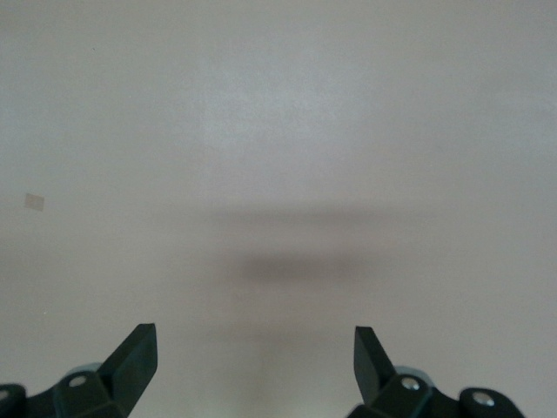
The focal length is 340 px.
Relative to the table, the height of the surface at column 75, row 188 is 0 mm.
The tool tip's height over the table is 386 mm.
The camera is 538 mm above the table.
